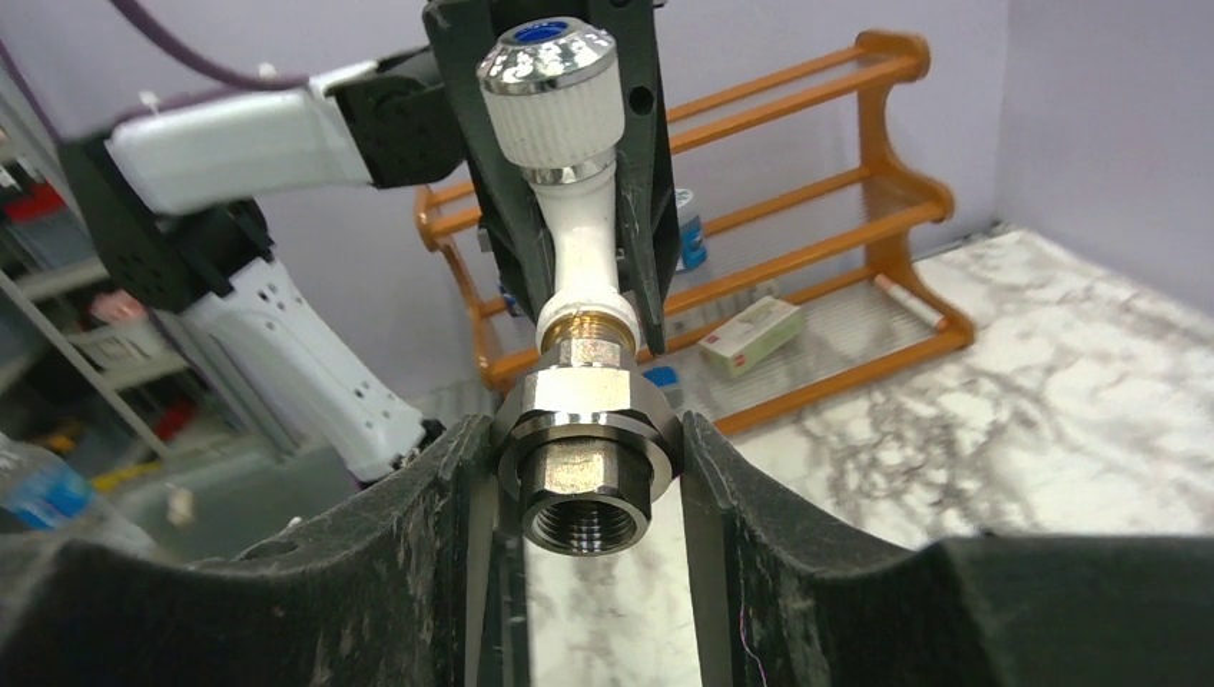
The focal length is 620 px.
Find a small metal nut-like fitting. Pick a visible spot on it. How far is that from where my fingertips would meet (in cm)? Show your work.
Where the fingertips would meet: pixel (588, 426), depth ≈ 14.9 cm
Small metal nut-like fitting: pixel (587, 430), depth ≈ 12.0 cm
Ahead = object depth - fingertip depth = 12.0 - 14.9 = -2.9 cm
Right of the fingertips ≈ 0.1 cm
Down from the fingertips ≈ -0.3 cm
Straight-line distance = √(ahead² + right² + down²) = √((-2.9)² + 0.1² + (-0.3)²) = 2.9 cm
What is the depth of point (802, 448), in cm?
61.6
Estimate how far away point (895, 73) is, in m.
0.56
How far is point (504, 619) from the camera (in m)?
0.55
